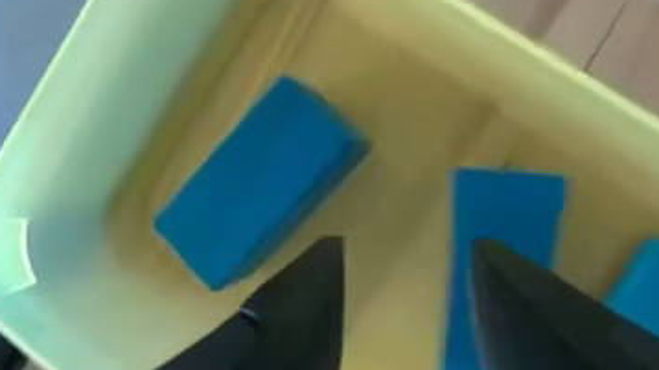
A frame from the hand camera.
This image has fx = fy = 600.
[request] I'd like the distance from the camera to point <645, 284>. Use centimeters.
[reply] Approx. 16 cm
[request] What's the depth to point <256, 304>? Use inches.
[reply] Approx. 3 in
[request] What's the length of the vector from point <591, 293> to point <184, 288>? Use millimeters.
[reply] Approx. 132 mm
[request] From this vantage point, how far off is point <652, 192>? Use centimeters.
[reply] Approx. 17 cm
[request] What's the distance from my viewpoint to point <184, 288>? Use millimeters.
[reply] Approx. 210 mm
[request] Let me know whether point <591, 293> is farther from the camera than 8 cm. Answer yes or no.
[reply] Yes
